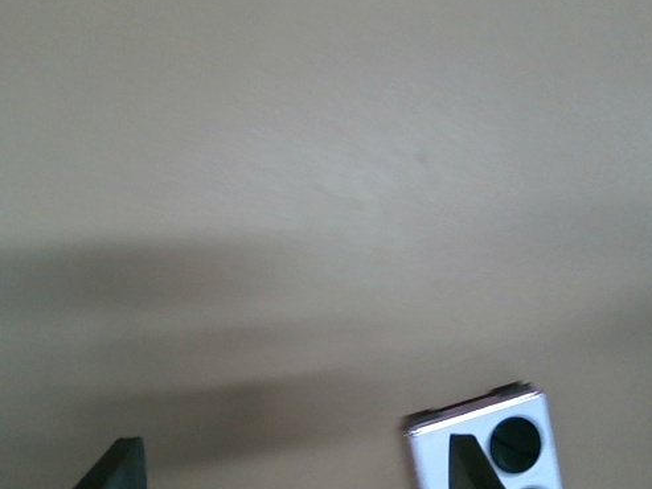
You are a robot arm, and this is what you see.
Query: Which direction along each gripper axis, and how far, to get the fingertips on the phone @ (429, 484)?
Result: Right 6.0 cm, down 6.6 cm, forward 9.3 cm.
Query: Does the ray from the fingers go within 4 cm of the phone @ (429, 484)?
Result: No.
